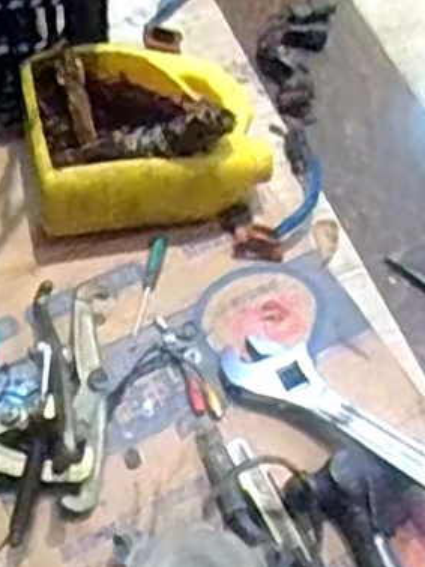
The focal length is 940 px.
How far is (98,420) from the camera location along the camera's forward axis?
788mm

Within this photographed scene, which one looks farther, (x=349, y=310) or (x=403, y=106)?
(x=403, y=106)

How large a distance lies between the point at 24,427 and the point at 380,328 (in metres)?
0.348

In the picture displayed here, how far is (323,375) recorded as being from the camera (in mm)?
843

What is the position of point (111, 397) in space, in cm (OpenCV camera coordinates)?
(-8.8, 10.0, 81.5)

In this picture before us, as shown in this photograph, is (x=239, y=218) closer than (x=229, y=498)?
No

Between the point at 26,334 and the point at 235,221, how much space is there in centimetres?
22.5

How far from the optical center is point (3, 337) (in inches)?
33.73

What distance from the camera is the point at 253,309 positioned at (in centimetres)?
87.9

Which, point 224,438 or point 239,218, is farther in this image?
point 239,218

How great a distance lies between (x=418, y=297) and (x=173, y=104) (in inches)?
11.72

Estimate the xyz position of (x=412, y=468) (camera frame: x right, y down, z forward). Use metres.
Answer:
(0.158, 0.147, 0.756)

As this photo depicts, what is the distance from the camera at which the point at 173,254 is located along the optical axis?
892 mm

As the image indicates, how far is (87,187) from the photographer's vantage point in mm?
826

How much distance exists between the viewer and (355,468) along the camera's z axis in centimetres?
76.0

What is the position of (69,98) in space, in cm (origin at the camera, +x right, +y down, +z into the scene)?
(-13.5, -17.4, 88.8)

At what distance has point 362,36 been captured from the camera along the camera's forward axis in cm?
106.6

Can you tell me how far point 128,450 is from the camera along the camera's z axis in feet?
2.622

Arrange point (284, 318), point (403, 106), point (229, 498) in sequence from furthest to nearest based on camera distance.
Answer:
1. point (403, 106)
2. point (284, 318)
3. point (229, 498)

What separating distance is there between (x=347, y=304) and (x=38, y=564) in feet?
1.212

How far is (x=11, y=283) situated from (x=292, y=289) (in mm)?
265

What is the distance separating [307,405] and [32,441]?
9.15 inches

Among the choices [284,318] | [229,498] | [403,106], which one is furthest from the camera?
[403,106]
